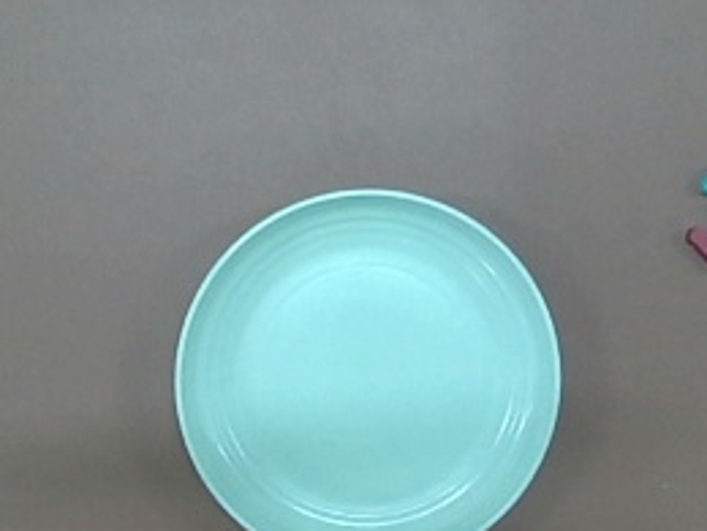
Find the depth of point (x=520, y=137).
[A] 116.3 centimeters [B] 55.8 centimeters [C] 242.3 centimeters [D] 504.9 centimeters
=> [B] 55.8 centimeters
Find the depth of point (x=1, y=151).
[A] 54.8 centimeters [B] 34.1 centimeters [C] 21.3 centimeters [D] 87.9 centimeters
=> [A] 54.8 centimeters
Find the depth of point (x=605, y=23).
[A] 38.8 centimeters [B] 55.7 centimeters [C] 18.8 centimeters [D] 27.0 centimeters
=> [B] 55.7 centimeters
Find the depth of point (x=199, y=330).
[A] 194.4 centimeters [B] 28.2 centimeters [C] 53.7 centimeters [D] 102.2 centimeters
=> [C] 53.7 centimeters
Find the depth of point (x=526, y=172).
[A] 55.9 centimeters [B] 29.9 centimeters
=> [A] 55.9 centimeters
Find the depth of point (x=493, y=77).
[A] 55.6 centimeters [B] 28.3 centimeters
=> [A] 55.6 centimeters
